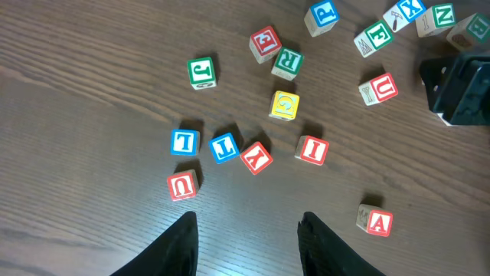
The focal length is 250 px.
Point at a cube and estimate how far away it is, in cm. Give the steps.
Position in the image: (311, 149)
Edge pixels: (298, 145), (325, 154)
Size in pixels = sqrt((325 - 298)**2 + (154 - 145)**2) = 28 px
Physical size ~ 3.6 cm
Distance from the camera = focal length * physical size / size in pixels = 250 * 3.6 / 28 = 32.1 cm
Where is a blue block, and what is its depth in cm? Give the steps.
Position in the image: (223, 146)
Edge pixels: (218, 136), (229, 159)
Size in pixels = sqrt((229 - 218)**2 + (159 - 136)**2) = 25 px
Physical size ~ 3.1 cm
Distance from the camera = focal length * physical size / size in pixels = 250 * 3.1 / 25 = 31.0 cm
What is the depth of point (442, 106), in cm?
27.5
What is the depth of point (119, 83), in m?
0.328
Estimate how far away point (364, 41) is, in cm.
32.5
